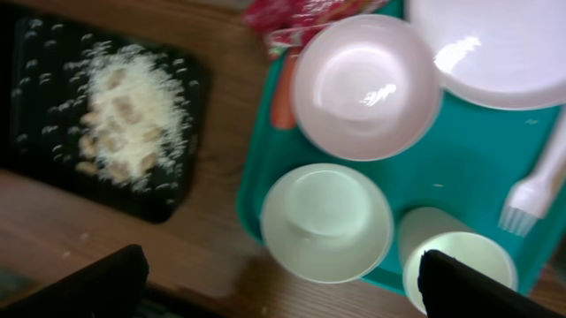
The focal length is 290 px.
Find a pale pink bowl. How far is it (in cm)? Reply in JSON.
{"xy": [366, 92], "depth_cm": 27.8}
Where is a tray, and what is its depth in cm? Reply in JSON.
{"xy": [32, 158], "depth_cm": 36.6}
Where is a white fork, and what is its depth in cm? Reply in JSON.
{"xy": [531, 195], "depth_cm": 26.4}
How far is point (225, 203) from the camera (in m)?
0.335
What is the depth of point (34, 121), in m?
0.356
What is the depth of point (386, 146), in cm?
25.5
